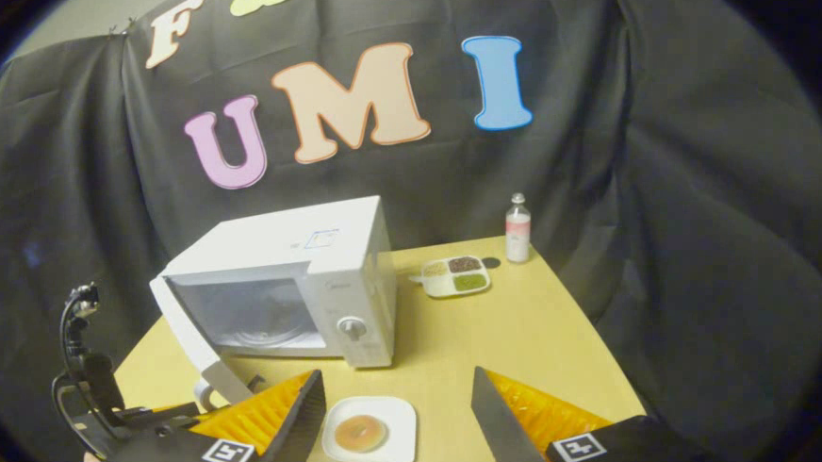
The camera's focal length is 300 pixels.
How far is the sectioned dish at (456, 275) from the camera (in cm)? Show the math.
True size ~ 16.4 cm
Edges: (420, 281), (487, 272)
Size in the image = sqrt((487 - 420)**2 + (281 - 272)**2) = 68 px
Depth = focal length * true size / size in the image = 300 * 16.4 / 68 = 72.4 cm
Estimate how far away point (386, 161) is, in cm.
74.8
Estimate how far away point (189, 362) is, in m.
0.541
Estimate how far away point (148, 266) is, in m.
0.916
